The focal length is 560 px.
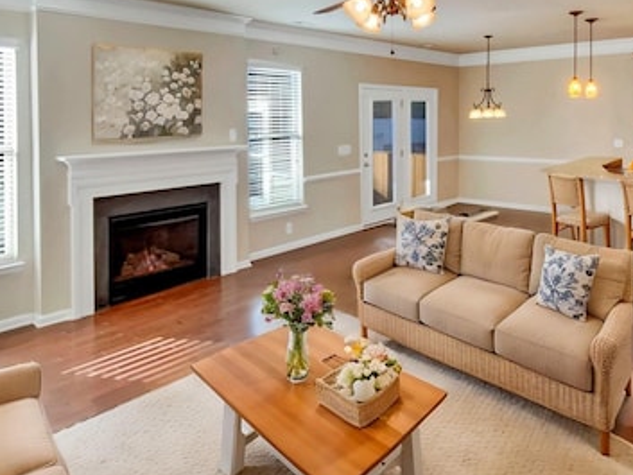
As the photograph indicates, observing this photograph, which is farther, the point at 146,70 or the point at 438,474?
the point at 146,70

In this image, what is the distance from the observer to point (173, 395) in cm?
375

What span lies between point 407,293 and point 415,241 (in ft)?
1.76

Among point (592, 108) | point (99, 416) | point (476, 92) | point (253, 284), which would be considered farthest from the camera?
point (476, 92)

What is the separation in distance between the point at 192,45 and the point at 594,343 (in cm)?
494

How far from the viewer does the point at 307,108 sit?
750 cm

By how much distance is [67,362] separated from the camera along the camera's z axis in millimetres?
4392

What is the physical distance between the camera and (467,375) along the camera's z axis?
12.0ft

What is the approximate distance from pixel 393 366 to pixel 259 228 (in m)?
4.80

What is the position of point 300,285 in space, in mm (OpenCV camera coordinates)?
(-63, 235, 2719)

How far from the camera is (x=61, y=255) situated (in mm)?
5329

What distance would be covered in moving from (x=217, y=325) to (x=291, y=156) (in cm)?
307

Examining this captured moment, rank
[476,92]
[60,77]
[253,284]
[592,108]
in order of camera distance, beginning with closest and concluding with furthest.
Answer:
[60,77] < [253,284] < [592,108] < [476,92]

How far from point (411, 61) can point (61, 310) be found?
628 centimetres

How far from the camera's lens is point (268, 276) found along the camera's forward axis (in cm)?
637

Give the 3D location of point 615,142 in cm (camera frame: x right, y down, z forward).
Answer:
(453, -144, 792)

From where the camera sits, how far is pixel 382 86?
335 inches

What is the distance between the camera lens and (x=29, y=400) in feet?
9.02

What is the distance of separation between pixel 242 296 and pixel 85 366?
1.74 metres

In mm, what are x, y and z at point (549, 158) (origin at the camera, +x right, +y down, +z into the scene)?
(3856, -1305, 8808)

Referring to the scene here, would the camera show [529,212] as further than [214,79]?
Yes

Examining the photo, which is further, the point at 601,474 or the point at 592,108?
the point at 592,108

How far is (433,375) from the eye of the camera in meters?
3.73
